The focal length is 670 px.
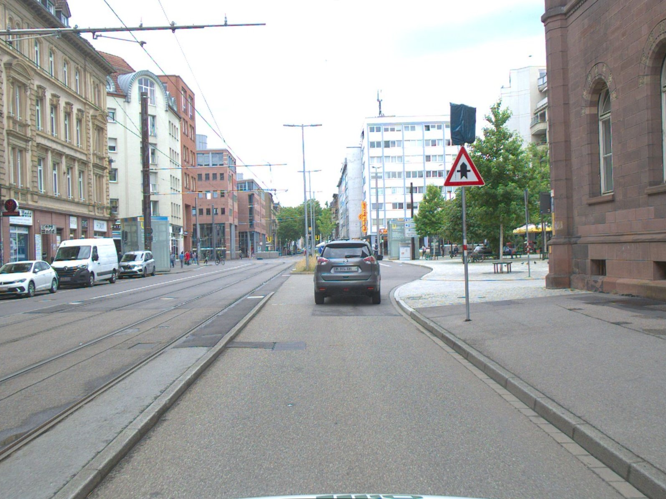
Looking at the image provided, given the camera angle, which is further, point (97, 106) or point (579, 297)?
point (97, 106)

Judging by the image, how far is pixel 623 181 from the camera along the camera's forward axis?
15308 mm

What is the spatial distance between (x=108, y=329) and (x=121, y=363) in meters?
4.35

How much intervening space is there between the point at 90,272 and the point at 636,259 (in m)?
27.3

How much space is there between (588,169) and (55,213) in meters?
34.3

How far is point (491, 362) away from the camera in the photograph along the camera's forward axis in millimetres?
8475

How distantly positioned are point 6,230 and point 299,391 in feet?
107

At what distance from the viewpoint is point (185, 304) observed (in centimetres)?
1920

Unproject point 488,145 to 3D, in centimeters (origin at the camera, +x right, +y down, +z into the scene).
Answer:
(733, -469, 3177)

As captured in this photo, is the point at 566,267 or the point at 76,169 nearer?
the point at 566,267

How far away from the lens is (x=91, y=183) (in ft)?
161

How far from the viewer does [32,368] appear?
8.86 meters

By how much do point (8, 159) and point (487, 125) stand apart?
25184 millimetres

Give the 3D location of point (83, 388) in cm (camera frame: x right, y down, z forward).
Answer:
(-274, 145, 738)

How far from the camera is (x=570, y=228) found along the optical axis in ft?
59.9

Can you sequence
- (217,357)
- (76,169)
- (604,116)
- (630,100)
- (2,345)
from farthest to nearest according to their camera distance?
(76,169)
(604,116)
(630,100)
(2,345)
(217,357)

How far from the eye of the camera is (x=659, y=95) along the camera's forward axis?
46.1 ft

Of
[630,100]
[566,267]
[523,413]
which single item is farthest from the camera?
[566,267]

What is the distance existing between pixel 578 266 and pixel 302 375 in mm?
11611

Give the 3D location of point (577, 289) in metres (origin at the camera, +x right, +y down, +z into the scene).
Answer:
(6.29, 0.98, 17.29)

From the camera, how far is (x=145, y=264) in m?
45.5

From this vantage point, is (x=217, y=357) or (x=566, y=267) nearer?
(x=217, y=357)

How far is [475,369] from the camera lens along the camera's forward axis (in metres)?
8.70
